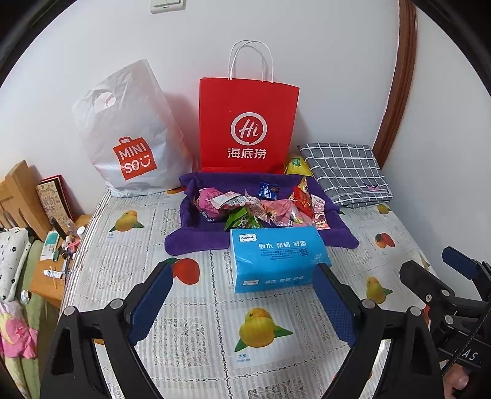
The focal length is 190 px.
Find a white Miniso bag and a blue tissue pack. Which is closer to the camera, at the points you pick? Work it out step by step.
White Miniso bag: pixel (132, 136), depth ≈ 32.2 cm
Blue tissue pack: pixel (275, 258), depth ≈ 26.7 cm
Depths: 26.7 < 32.2
Answer: blue tissue pack
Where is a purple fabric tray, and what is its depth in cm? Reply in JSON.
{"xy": [196, 234], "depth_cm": 31.8}
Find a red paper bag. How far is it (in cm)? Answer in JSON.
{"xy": [246, 117], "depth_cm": 38.4}
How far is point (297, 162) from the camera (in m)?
0.526
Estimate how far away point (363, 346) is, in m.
0.043
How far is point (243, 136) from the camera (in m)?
0.418
